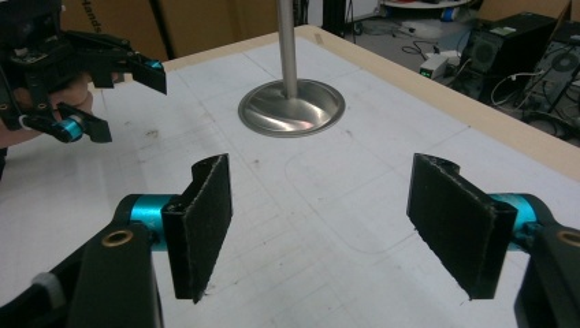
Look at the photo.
Q1. What's the range from the camera to the surface at (74,161) in centimeters? Number only.
A1. 35.4

Q2. What's the distance to the stand seen at (290,103) from the camera position in centimeters? Number only.
A2. 39.8

Q3. Depth estimate for the surface at (268,108), please. Answer in centimeters. Number only.
A3. 39.8

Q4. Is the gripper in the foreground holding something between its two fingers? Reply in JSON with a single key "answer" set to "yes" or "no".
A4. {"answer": "no"}

Q5. Judge whether the surface at (162,107) lies more than 70 cm away from the camera.
A5. Nope.

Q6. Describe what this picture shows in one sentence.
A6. Two black gripper fingers with blue parts reach over a white, marked tabletop where a metal pole stands on a round shiny base, with another gripper at the left and electronic equipment and cables in the background.

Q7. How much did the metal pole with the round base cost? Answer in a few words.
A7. Can't tell from the photo.

